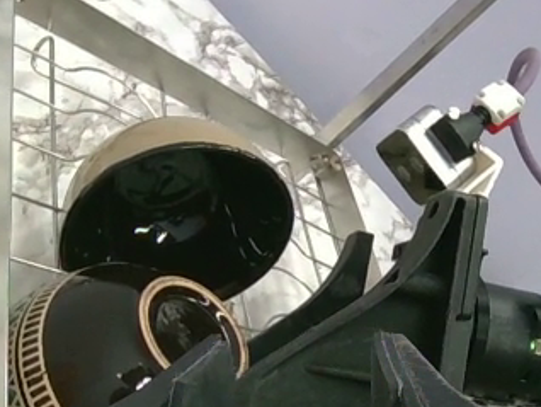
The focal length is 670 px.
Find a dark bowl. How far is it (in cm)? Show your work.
Pixel: (174, 196)
Edges: (72, 183), (291, 223)
Size in the image = √((291 − 72)² + (223 − 183)²) = 223 px
True size ≈ 10.7 cm
Distance = focal length × true size ÷ size in the image = 670 × 10.7 ÷ 223 = 32.1 cm
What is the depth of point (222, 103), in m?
0.502
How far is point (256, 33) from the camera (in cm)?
79.5
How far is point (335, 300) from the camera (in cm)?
35.7
